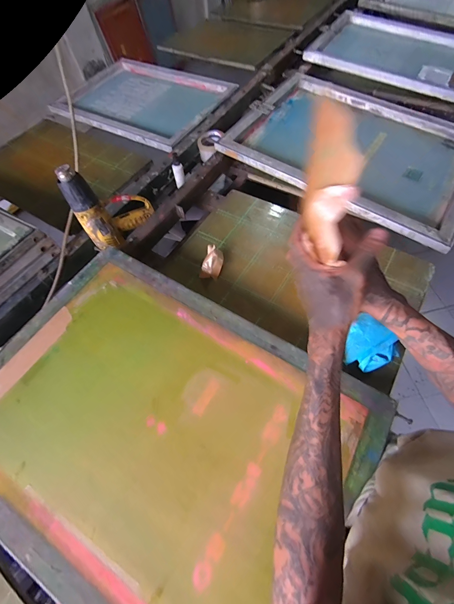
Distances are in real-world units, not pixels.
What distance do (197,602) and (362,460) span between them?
0.317 meters

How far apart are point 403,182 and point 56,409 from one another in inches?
41.39

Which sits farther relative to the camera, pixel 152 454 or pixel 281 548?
pixel 152 454

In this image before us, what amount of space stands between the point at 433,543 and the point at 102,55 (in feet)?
9.902

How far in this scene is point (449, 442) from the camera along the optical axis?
1.123 ft

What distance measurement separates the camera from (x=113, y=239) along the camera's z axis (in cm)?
72.8

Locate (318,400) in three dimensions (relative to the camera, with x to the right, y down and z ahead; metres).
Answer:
(0.097, 0.105, 0.299)

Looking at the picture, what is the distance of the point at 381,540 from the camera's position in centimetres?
30.6

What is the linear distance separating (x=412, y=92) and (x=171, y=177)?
3.006 feet

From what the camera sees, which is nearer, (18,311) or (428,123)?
(18,311)

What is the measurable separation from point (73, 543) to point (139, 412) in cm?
20.2

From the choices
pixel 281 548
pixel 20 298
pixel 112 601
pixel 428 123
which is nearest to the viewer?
pixel 281 548

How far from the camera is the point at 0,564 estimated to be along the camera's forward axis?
0.452 m

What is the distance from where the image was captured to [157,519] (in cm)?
44.1

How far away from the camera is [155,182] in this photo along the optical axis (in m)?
0.877

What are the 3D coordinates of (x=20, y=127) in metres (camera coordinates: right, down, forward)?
(-1.226, -1.039, 1.668)

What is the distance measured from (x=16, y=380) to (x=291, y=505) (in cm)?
54.6

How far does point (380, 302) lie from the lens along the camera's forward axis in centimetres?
34.8

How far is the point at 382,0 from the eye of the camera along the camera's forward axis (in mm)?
1286

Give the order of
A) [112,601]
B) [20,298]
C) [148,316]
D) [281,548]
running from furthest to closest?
1. [20,298]
2. [148,316]
3. [112,601]
4. [281,548]

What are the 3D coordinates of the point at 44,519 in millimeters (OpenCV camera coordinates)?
(-287, 342, 441)

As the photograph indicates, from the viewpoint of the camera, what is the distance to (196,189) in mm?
825

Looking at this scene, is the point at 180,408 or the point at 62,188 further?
the point at 62,188
